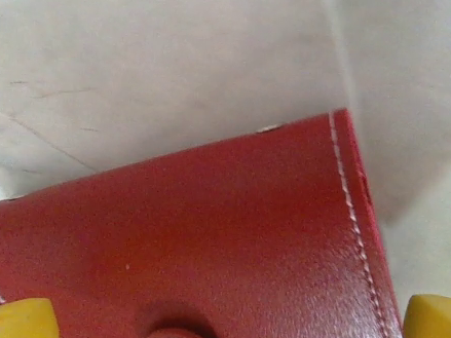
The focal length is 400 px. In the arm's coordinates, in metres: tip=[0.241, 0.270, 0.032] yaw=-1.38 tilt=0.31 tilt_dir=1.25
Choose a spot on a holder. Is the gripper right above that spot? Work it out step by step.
Holder: at (186, 267)
Going straight down, the gripper lands at: (228, 318)
Offset right in the picture ≈ -0.009 m
Offset up in the picture ≈ 0.014 m
Picture right, in the arm's axes = (cos(yaw), sin(yaw)) = (cos(-1.38), sin(-1.38)) = (0.190, -0.982)
Picture up, in the arm's axes = (-sin(yaw), cos(yaw)) = (0.982, 0.190)
Move = offset right × picture right + offset up × picture up = -0.009 × (0.190, -0.982) + 0.014 × (0.982, 0.190) = (0.012, 0.011) m
New position = tip + move = (0.241, 0.270) + (0.012, 0.011) = (0.253, 0.281) m
Distance to move = √(0.012² + 0.011²) = 0.016 m
Lined up (within 0.02 m)? 0.016 < 0.02, so yes
